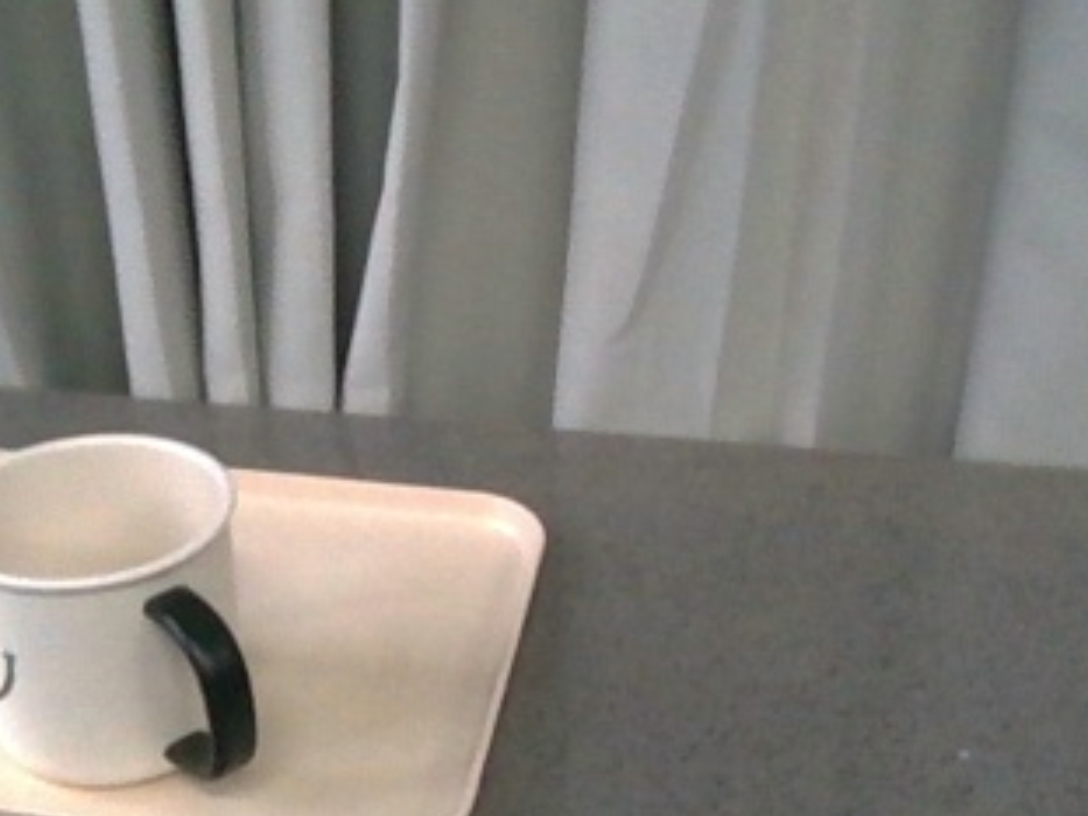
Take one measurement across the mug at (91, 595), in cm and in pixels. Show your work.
Physical size ≈ 12.2 cm
Edges: (79, 440), (107, 785)
Size in the image = √((107 - 79)² + (785 - 440)²) = 346 px
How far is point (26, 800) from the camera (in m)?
0.465
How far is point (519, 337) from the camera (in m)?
0.691
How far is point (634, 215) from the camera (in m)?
0.612
